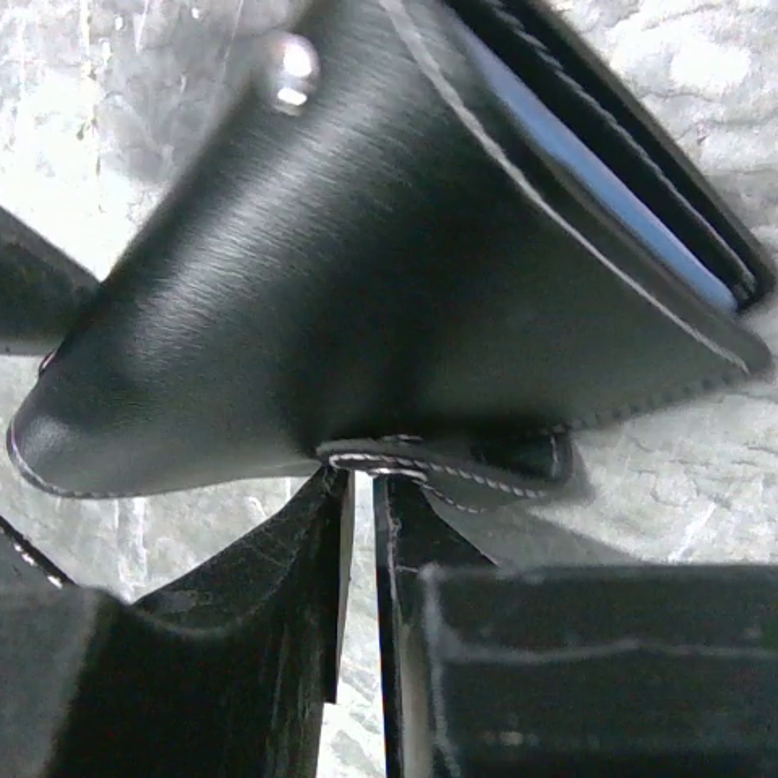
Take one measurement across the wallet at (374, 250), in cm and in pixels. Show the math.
Real size ≈ 8.7 cm
Edges: (132, 243), (769, 262)
Apparent size = √((769 - 132)² + (262 - 243)²) = 637 px
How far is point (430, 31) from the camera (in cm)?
6.6
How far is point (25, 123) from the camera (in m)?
0.21
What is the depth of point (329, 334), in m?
0.09
